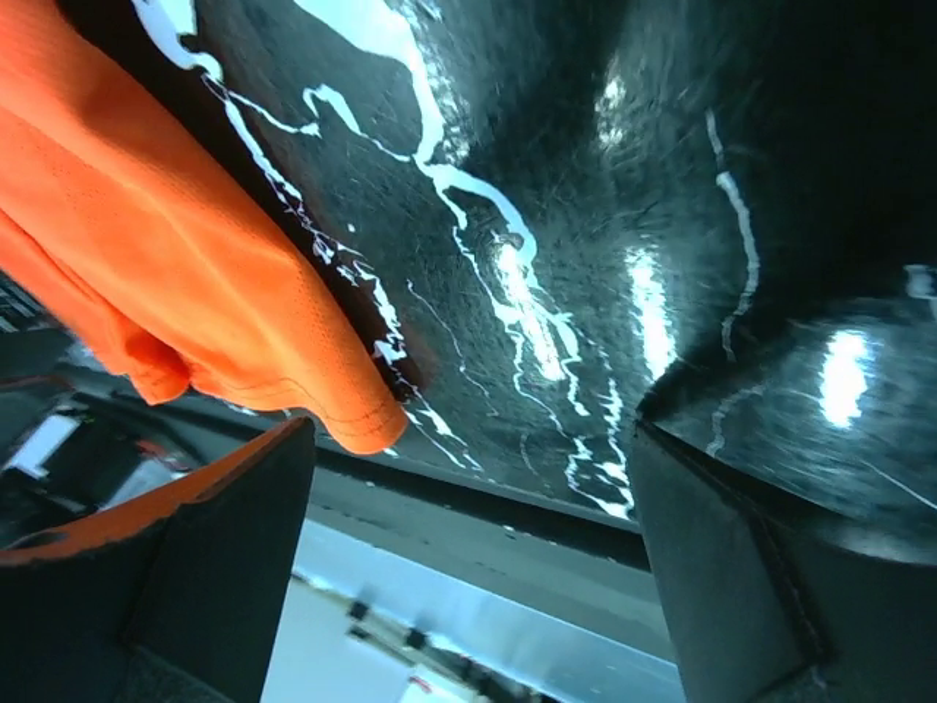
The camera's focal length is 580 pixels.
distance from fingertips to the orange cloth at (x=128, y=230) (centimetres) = 12.2
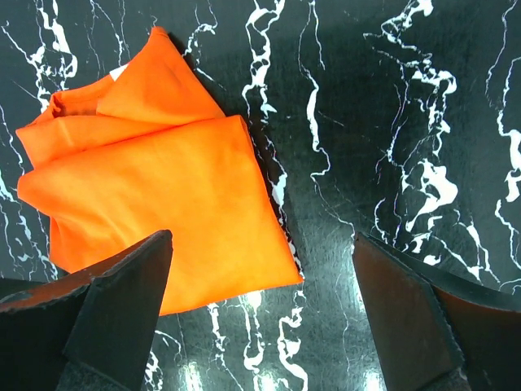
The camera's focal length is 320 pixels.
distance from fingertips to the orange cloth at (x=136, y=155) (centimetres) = 16.1
